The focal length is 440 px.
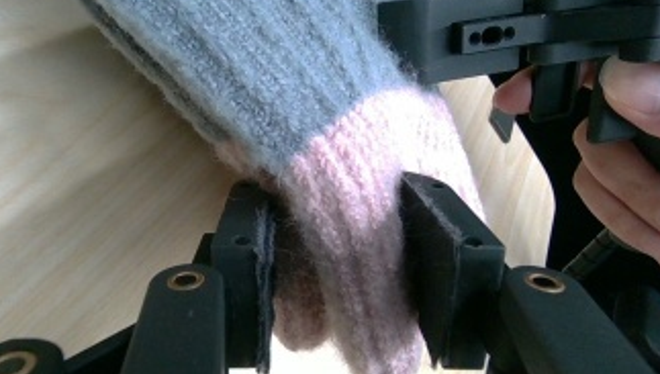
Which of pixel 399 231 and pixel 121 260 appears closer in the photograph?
pixel 399 231

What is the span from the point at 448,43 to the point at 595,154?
0.105 m

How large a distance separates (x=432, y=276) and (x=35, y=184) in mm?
95

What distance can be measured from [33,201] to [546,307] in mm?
110

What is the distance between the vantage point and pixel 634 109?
0.135 metres

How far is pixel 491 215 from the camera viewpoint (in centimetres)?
26.9

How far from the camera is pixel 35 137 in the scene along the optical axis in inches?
4.20

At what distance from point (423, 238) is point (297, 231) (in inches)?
0.98

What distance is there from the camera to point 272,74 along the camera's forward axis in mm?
85

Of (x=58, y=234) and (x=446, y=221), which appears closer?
(x=446, y=221)

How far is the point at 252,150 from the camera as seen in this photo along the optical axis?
83 mm

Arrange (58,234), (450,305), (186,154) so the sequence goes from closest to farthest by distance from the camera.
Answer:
1. (450,305)
2. (58,234)
3. (186,154)

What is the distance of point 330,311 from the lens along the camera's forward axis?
0.092 m

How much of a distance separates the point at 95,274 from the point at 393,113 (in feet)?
0.274

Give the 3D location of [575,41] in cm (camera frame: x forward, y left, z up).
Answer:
(12.1, -6.5, 3.9)

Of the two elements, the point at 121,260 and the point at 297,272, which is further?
the point at 121,260

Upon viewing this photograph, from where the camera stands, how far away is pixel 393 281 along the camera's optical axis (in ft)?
0.299

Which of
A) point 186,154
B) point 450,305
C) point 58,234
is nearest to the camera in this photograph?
point 450,305

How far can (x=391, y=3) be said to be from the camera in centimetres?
10.0

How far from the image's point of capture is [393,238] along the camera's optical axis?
9.2 cm

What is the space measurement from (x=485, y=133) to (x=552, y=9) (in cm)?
18.4

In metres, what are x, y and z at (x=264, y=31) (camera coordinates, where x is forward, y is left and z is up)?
(0.086, 0.013, 0.031)

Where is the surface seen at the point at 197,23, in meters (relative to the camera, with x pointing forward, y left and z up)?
(0.081, 0.025, 0.031)
